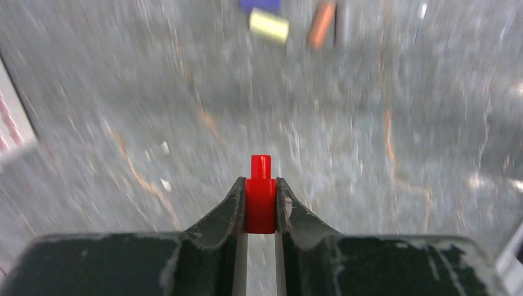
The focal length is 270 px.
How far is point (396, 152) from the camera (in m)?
0.256
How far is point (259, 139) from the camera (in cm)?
26.1
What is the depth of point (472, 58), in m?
0.213
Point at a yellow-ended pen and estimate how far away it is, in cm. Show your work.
Pixel: (269, 26)
Endpoints: (250, 19), (288, 32)
Size in pixels = sqrt((288 - 250)^2 + (32 - 19)^2) = 40 px
Physical size ≈ 3.1 cm
Distance = focal length * physical size / size in pixels = 270 * 3.1 / 40 = 20.9 cm
